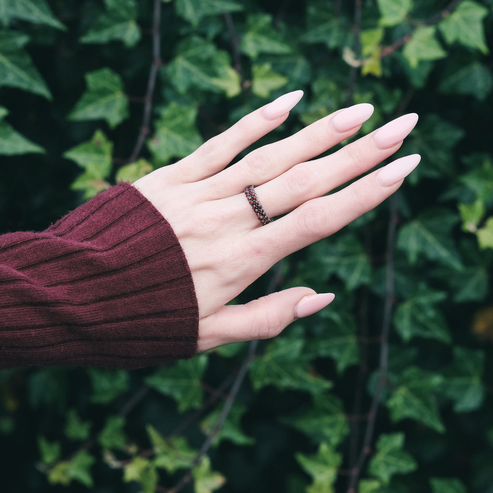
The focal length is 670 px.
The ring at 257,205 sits 32 cm from the camera.
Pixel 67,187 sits 42 cm from the camera.
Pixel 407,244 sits 38 cm from the camera.
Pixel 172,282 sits 30 cm from the camera.
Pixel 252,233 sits 31 cm from the camera.
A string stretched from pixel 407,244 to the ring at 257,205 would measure 11 cm.
